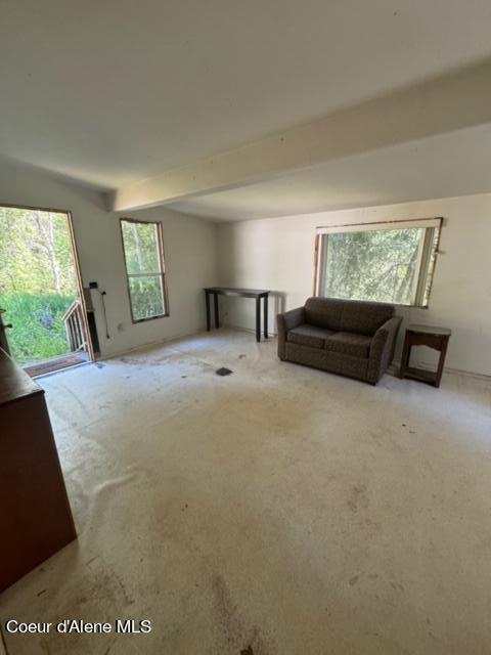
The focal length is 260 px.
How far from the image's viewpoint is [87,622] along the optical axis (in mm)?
1050

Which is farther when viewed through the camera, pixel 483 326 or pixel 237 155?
pixel 483 326

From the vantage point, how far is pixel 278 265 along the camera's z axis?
4438 mm

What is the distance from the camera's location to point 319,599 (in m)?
1.11

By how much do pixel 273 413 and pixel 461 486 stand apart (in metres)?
1.36

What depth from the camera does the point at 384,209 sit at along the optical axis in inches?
129

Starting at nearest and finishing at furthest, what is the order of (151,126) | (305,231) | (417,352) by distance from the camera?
(151,126) < (417,352) < (305,231)

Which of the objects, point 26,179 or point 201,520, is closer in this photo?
point 201,520

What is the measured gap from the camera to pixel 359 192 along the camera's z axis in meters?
2.74

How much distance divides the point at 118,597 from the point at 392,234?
4.02 metres

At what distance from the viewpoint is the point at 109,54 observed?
116 cm

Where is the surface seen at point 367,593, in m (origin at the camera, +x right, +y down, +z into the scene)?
(0.53, 1.15, 1.13)

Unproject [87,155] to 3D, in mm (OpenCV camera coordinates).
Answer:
(-1384, -1510, 2295)

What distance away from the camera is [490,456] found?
74.0 inches

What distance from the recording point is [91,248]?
3.46m

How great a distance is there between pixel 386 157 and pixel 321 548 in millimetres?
2447

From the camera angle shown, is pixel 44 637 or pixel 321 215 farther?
pixel 321 215

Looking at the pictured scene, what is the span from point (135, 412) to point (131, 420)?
4.4 inches

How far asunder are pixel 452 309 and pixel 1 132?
4598 millimetres

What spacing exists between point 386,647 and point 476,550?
2.30ft

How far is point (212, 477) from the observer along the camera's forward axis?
173 centimetres

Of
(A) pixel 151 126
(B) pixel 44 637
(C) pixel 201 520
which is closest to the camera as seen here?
(B) pixel 44 637

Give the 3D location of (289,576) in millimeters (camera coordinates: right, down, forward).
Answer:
(202, 1133, 1191)
